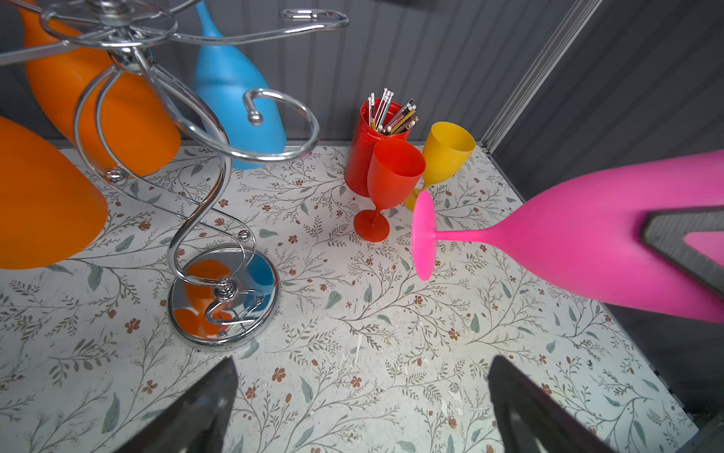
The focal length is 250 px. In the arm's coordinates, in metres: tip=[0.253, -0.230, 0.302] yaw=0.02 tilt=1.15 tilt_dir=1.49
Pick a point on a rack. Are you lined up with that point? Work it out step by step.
Rack: at (111, 21)
Where the gripper would land, going straight down: (305, 425)
Offset right in the picture: about -0.135 m
Offset up in the picture: about 0.135 m
Picture right, in the arm's axes = (cos(yaw), sin(yaw)) = (cos(0.02), sin(0.02)) = (1.000, 0.020)
Picture up, in the arm's axes = (-sin(yaw), cos(yaw)) = (-0.020, 1.000)
Move = offset right * picture right + offset up * picture up = -0.135 * (1.000, 0.020) + 0.135 * (-0.020, 1.000) = (-0.138, 0.132) m
Goal = tip + move = (0.253, -0.230) + (-0.138, 0.132) = (0.115, -0.098) m
Length of the move = sqrt((-0.138)^2 + 0.132^2) = 0.191 m
Lined up (within 0.02 m)? 0.191 >= 0.02, so no
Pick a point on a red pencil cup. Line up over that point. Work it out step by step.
Red pencil cup: at (368, 136)
Where the gripper would land, going straight down: (305, 425)
Offset right in the picture: about 0.050 m
Offset up in the picture: about 0.378 m
Picture right, in the arm's axes = (cos(yaw), sin(yaw)) = (cos(0.02), sin(0.02)) = (1.000, 0.020)
Picture up, in the arm's axes = (-sin(yaw), cos(yaw)) = (-0.020, 1.000)
Move = offset right * picture right + offset up * picture up = 0.050 * (1.000, 0.020) + 0.378 * (-0.020, 1.000) = (0.042, 0.379) m
Goal = tip + move = (0.253, -0.230) + (0.042, 0.379) = (0.295, 0.149) m
Length of the move = sqrt(0.042^2 + 0.379^2) = 0.381 m
Lined up before the move (within 0.02 m)? 0.381 >= 0.02, so no
